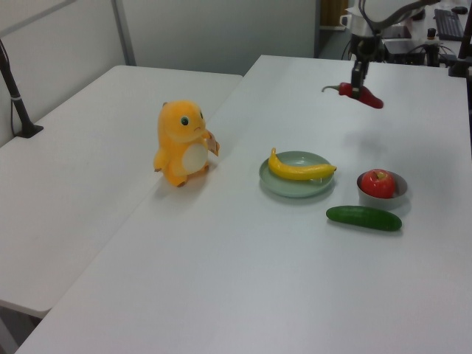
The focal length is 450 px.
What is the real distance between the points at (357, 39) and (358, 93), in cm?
15.4
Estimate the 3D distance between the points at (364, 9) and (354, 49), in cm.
16.9
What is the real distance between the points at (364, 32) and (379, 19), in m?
0.137
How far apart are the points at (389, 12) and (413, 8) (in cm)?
4.9
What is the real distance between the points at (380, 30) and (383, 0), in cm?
17.1
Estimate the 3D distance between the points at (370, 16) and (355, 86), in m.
0.238
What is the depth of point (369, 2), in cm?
100.9
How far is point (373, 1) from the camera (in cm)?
100.0
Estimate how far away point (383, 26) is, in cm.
102.8
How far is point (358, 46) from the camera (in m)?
1.179
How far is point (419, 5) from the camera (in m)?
0.955
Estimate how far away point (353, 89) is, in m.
1.252
